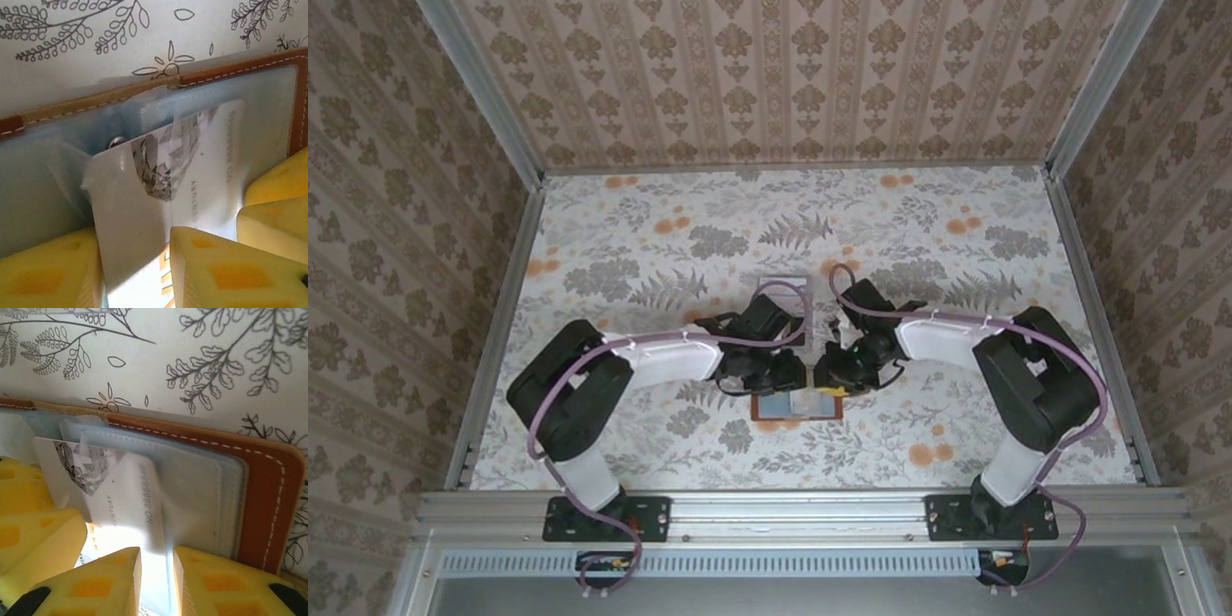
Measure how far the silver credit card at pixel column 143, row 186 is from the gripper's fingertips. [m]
0.018 metres
